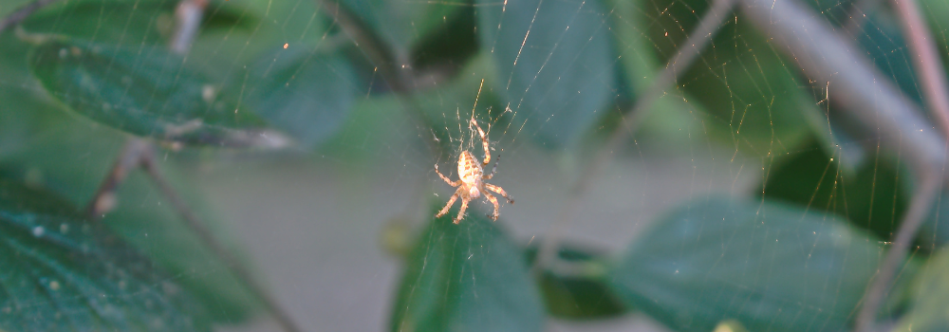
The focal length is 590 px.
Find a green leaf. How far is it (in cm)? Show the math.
Pixel: (145, 93)
Endpoints: (31, 55), (286, 140)
Span in the image = √((286 - 31)² + (140 - 55)²) = 269 px
Physical span ≈ 6.3 cm
Depth = focal length × physical span / span in the image = 590 × 6.3 / 269 = 13.8 cm
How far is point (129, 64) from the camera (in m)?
0.14
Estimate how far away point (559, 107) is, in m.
0.16
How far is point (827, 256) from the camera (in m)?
0.15
